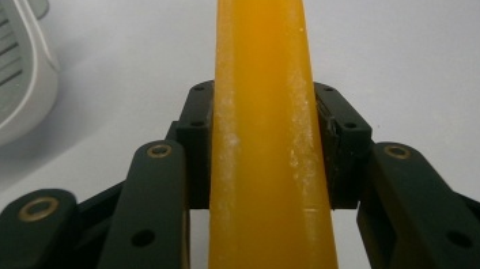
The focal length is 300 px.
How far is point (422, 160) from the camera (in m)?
0.07
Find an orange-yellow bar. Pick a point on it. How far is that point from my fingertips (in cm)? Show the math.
Where the fingertips would meet: at (268, 118), depth: about 11.2 cm
Orange-yellow bar: at (271, 224), depth: about 7.3 cm
Forward = object depth - fingertip depth = 7.3 - 11.2 = -3.9 cm
Right of the fingertips: about -0.3 cm
Down from the fingertips: about 2.6 cm
Distance = sqrt(forward^2 + right^2 + down^2) = sqrt((-3.9)^2 + (-0.3)^2 + 2.6^2) = 4.7 cm
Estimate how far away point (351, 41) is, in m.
0.24
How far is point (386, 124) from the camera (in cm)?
22.3
